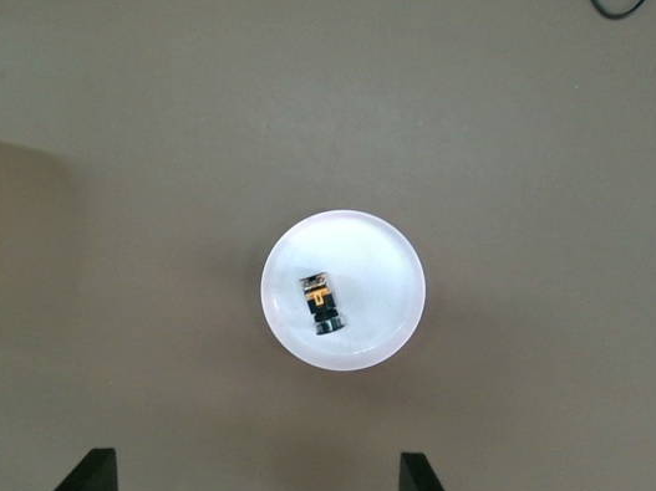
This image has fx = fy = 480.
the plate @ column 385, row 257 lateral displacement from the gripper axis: right by 11.7 cm
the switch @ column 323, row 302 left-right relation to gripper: right
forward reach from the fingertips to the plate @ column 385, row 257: 38.9 cm
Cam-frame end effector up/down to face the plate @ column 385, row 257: up
